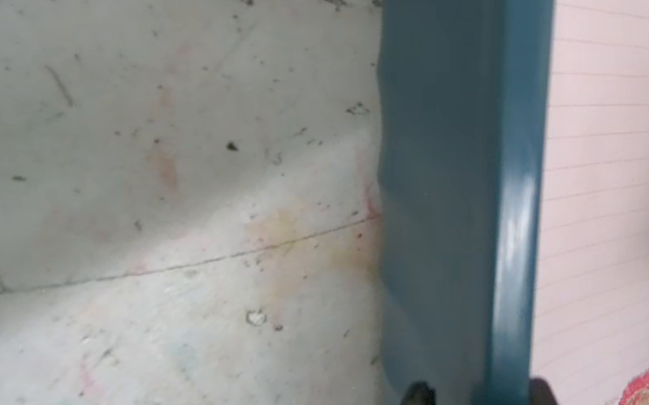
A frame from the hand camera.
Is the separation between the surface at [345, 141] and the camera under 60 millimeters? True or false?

False

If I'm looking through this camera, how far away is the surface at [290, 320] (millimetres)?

146

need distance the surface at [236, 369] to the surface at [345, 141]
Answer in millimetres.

55

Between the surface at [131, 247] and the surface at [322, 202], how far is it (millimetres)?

39

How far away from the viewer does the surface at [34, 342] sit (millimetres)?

126

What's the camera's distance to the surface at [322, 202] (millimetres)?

139

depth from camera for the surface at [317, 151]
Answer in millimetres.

134

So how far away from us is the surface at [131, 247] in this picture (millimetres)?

126

